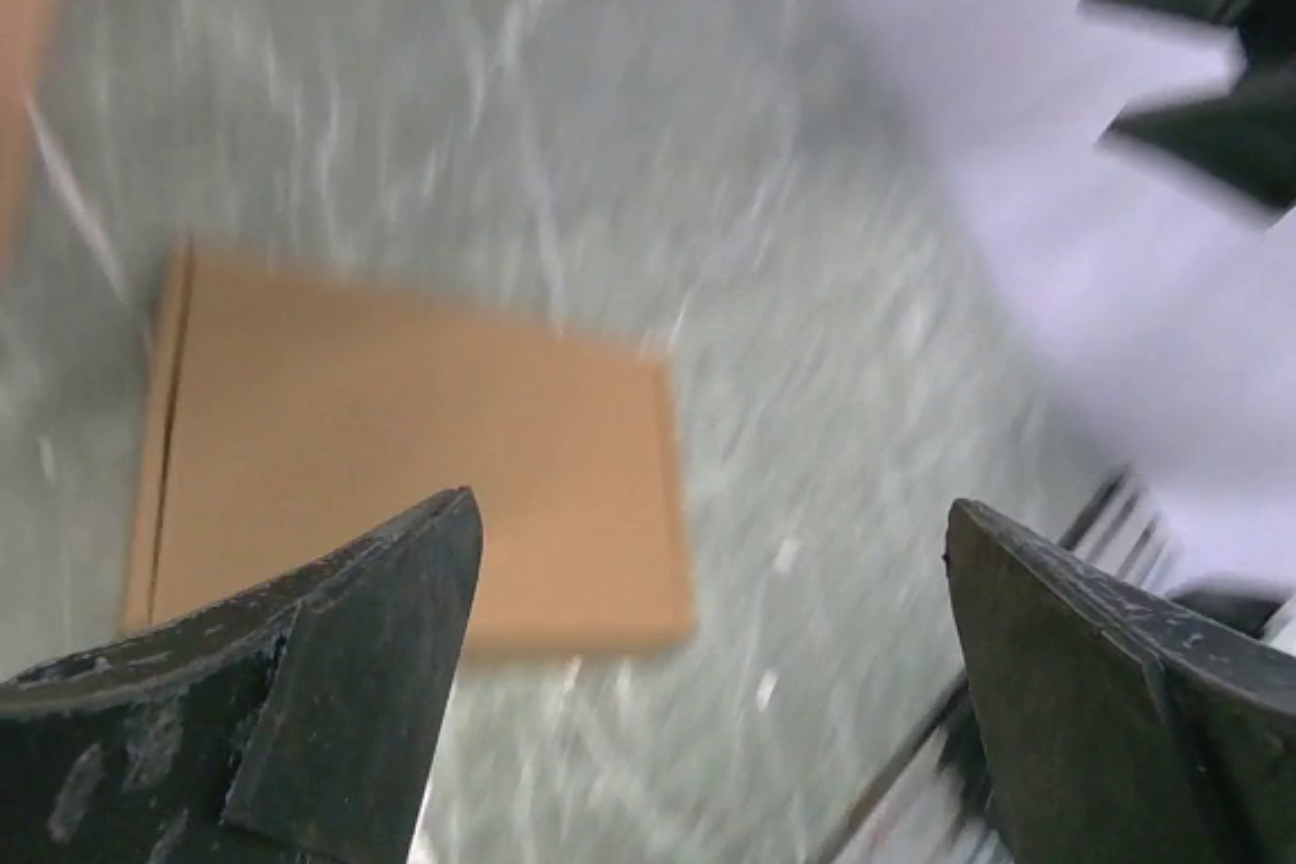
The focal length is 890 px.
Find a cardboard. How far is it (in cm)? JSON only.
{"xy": [319, 402], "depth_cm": 29.6}
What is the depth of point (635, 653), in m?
0.373
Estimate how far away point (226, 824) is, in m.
0.075
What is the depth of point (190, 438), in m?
0.266
